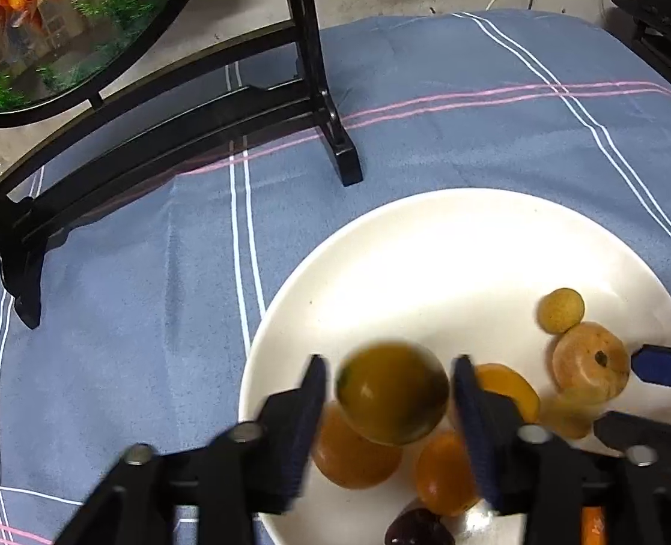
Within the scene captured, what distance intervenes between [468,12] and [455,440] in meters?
0.486

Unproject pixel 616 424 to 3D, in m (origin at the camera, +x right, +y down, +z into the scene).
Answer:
(0.091, 0.052, 0.088)

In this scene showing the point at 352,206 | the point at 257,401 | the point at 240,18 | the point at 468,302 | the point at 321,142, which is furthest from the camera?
the point at 240,18

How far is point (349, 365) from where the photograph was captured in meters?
0.110

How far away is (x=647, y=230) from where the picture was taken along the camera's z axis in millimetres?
195

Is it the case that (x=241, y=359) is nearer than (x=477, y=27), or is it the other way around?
(x=241, y=359)

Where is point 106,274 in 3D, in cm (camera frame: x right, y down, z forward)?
(-19.6, 0.2, 26.9)

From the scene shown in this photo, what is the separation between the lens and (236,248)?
0.856 feet

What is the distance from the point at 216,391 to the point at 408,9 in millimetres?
974

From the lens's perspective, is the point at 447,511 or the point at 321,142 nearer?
the point at 447,511

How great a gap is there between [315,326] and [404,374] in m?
0.101

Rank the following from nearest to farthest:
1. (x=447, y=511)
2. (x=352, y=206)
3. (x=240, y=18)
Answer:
(x=447, y=511), (x=352, y=206), (x=240, y=18)

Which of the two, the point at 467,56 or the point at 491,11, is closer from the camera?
the point at 467,56

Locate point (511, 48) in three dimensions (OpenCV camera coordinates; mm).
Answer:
(184, -249, 316)

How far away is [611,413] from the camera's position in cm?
9.2

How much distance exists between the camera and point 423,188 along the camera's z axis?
259 mm

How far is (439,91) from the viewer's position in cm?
29.8

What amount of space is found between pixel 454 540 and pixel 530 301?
0.140 metres

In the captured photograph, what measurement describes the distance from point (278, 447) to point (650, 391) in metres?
0.209

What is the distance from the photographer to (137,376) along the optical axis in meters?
0.220

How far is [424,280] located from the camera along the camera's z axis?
0.211 metres

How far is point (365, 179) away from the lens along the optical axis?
27.6cm

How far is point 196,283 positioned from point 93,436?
0.459ft
